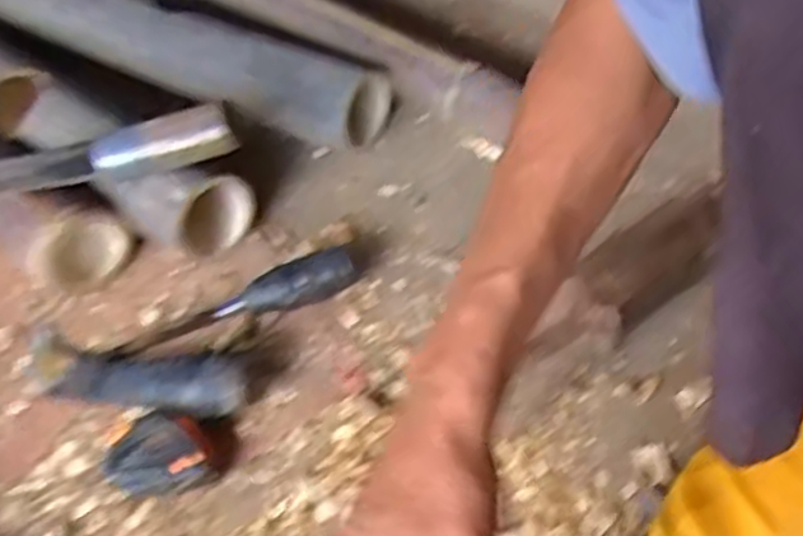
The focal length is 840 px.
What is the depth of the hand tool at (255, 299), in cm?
67.8
